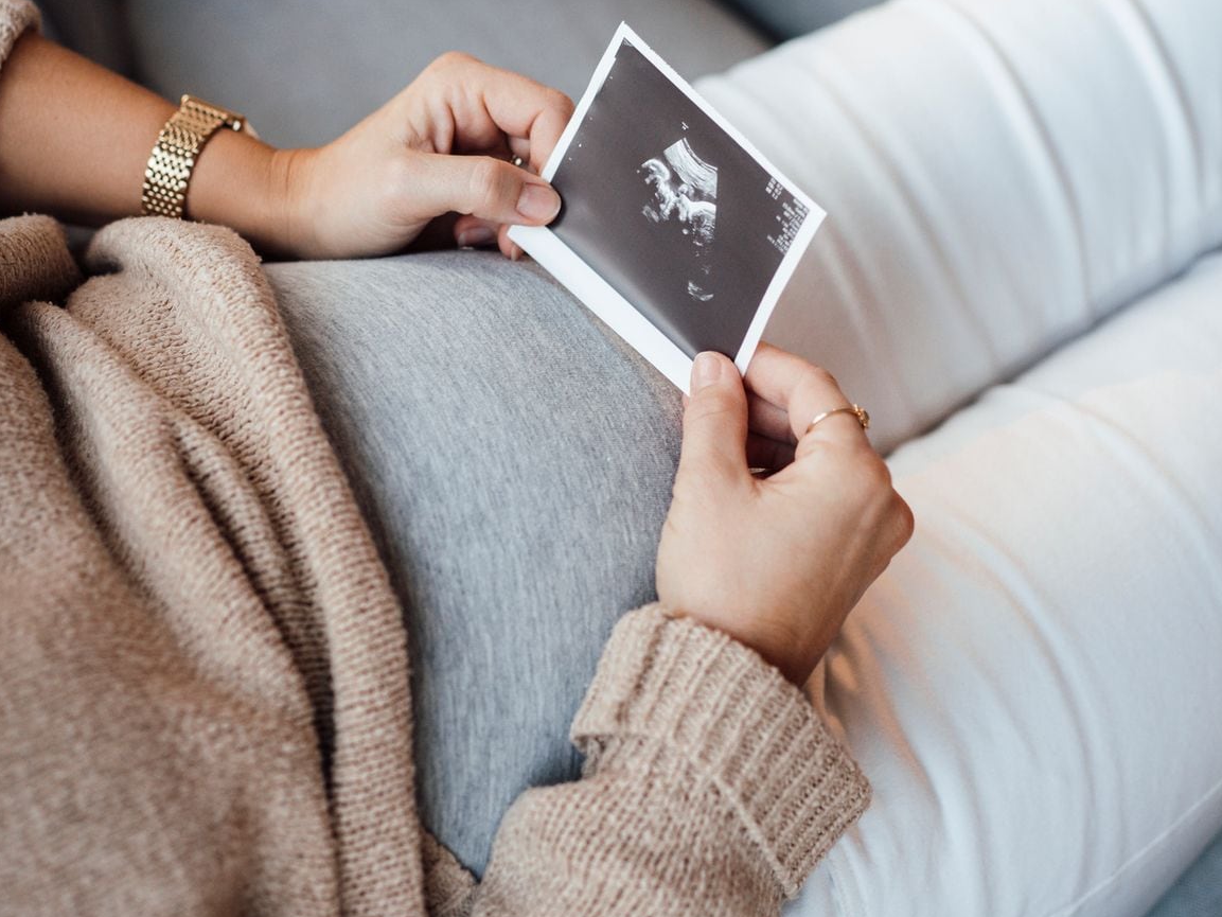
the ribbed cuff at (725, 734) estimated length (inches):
3.8
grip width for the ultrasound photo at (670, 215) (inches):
3.6
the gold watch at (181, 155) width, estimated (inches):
0.7
